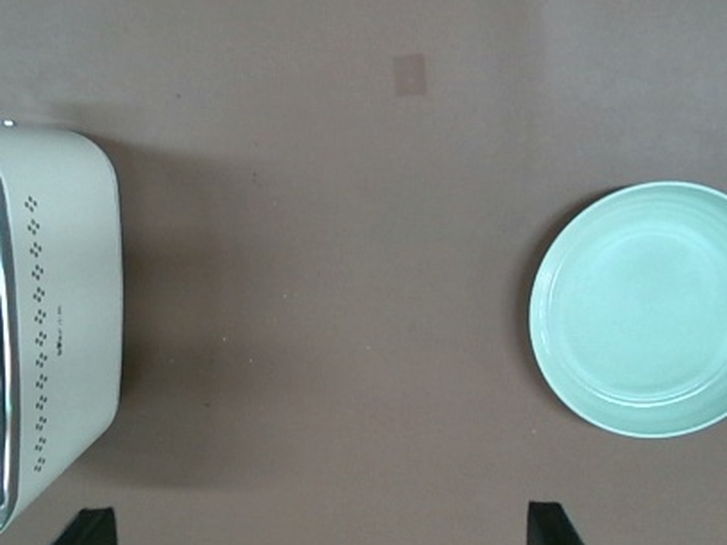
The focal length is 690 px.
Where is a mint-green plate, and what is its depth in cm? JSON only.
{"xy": [663, 292], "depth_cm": 53.7}
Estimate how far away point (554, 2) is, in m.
0.515
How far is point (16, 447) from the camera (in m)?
0.390
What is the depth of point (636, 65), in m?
0.520
